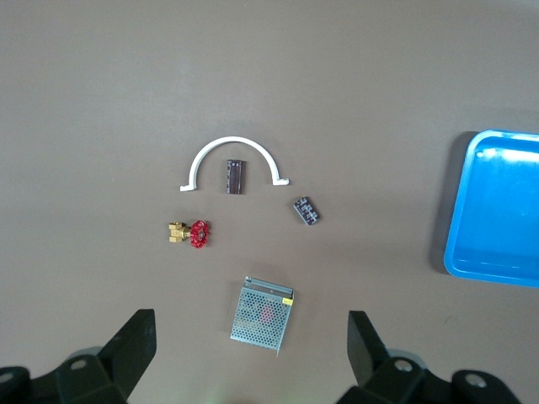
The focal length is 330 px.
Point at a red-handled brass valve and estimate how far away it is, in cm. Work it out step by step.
Pixel: (180, 231)
Edges: (170, 234), (209, 234)
Span in pixels = 209 − 170 = 39 px
Physical span ≈ 7.4 cm
Depth = focal length × physical span / span in pixels = 330 × 7.4 / 39 = 62.6 cm
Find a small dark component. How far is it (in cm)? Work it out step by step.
Pixel: (234, 166)
Edges: (234, 194), (236, 160)
Span in pixels = √((236 − 234)² + (194 − 160)²) = 34 px
Physical span ≈ 6.1 cm
Depth = focal length × physical span / span in pixels = 330 × 6.1 / 34 = 59.2 cm
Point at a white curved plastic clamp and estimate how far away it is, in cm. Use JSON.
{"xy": [278, 181], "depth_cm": 58.5}
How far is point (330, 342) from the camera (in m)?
0.655
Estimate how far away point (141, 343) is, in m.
0.136
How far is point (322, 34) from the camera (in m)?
0.563
